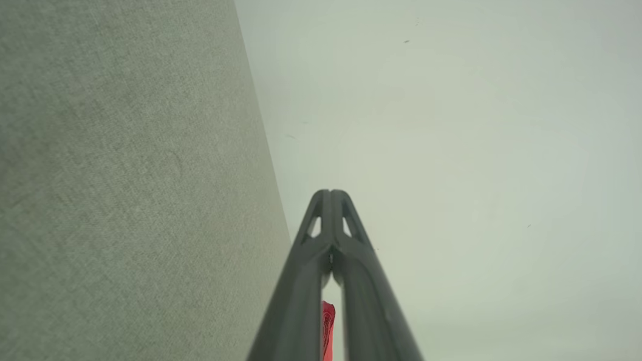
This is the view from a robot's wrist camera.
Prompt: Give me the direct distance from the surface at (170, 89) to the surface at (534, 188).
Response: 78.8 cm

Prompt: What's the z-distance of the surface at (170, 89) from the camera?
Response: 21.4 cm

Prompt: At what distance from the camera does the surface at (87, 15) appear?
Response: 14.6 cm

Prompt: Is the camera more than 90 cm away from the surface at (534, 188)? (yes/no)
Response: No

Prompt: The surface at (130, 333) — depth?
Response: 16.7 cm

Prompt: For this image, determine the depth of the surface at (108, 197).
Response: 15.7 cm

